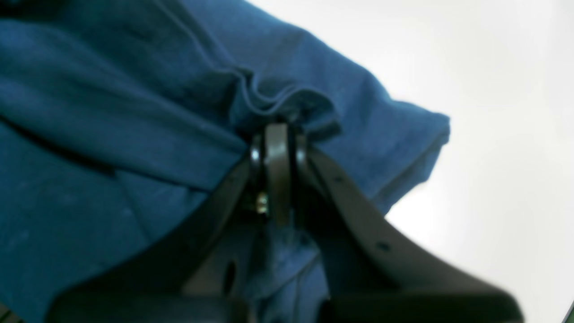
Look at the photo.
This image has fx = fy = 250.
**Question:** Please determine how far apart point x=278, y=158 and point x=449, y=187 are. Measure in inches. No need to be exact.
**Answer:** Approx. 4 in

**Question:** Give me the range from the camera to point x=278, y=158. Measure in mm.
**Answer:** Approx. 94 mm

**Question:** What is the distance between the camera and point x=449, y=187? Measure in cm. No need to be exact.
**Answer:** Approx. 14 cm

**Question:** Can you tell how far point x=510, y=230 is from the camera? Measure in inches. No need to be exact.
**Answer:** Approx. 6 in

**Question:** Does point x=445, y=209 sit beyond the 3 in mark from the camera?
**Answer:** Yes

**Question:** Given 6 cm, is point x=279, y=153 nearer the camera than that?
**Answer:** No

